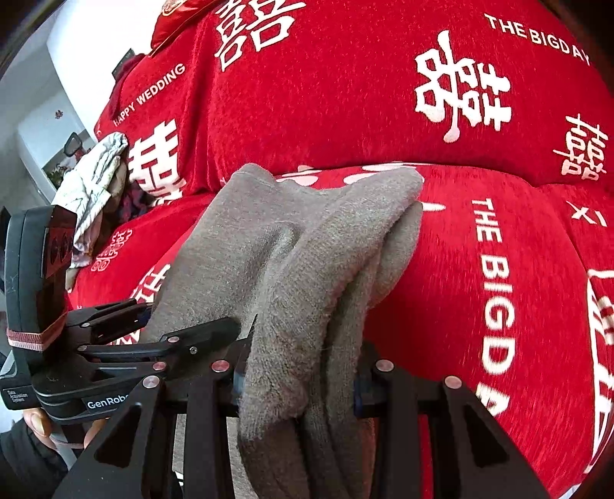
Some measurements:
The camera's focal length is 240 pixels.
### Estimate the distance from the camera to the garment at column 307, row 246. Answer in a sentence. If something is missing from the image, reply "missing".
Measured from the camera, the garment at column 307, row 246 is 9 cm away.

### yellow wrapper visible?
No.

